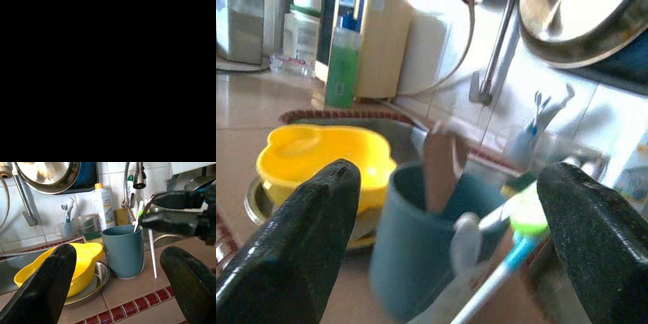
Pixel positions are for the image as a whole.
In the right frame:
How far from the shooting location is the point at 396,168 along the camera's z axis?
18.5 cm

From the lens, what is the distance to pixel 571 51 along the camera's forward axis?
0.489 m

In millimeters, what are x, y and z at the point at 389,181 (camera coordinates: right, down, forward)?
(-26, 15, 170)

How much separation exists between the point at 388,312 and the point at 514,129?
1.565 feet

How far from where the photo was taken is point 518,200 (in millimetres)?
147

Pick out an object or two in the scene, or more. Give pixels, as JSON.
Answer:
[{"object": "brown handle", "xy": [442, 169]}]

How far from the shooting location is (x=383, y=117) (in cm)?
70.3

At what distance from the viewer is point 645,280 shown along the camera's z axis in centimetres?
5.5

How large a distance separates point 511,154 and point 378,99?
0.419 meters

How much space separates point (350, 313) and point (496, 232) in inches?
4.69

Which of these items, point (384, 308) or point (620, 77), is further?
point (620, 77)

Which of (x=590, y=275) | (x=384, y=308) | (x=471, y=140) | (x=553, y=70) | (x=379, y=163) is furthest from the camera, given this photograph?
(x=471, y=140)

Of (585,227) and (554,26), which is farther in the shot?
(554,26)

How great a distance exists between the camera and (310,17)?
0.827 metres

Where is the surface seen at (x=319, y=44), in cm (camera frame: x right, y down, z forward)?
(-32.6, -32.5, 78.8)

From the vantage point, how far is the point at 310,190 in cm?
7.1

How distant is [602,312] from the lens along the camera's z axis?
6.6 centimetres

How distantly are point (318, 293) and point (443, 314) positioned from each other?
0.120m
